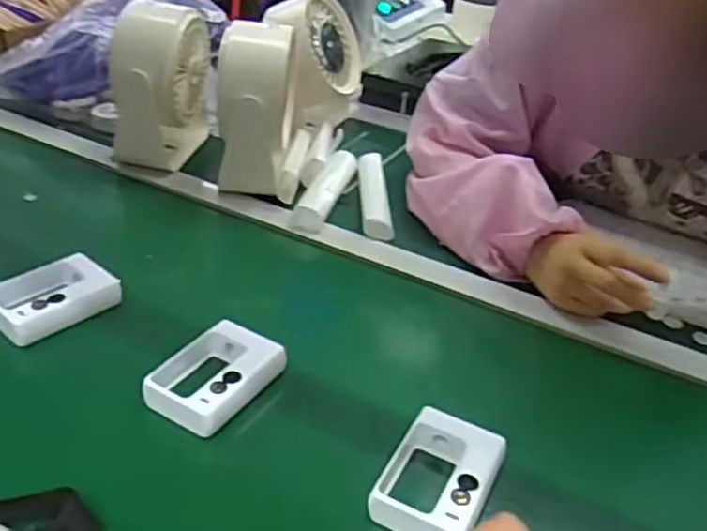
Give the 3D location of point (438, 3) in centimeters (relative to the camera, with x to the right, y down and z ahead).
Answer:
(18.4, -56.7, 150.9)

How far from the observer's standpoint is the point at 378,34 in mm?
1193

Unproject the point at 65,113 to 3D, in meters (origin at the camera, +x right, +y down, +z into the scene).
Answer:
(-0.375, -0.197, 0.907)

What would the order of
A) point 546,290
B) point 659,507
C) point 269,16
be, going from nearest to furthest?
point 659,507 < point 546,290 < point 269,16

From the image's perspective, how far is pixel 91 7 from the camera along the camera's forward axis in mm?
910

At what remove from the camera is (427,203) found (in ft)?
2.503

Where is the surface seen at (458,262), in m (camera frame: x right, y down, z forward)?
(0.109, -0.003, 0.727)

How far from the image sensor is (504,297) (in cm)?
67.4

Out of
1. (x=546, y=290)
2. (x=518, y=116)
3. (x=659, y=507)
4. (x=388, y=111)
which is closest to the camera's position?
(x=659, y=507)

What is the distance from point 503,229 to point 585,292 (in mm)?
105

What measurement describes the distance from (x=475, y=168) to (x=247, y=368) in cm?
34.0

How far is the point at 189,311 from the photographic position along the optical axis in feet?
2.913

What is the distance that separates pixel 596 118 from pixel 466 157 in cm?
16.1

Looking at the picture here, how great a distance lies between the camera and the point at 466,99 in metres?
0.799

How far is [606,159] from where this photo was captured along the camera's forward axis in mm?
786

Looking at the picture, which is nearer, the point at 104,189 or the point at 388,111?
the point at 104,189

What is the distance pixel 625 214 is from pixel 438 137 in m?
0.238

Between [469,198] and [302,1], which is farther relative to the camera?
[302,1]

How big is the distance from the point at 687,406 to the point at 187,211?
601 millimetres

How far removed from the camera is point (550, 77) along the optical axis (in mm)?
789

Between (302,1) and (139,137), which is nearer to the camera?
(139,137)

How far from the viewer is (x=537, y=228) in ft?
2.205

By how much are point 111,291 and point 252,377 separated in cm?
16.7
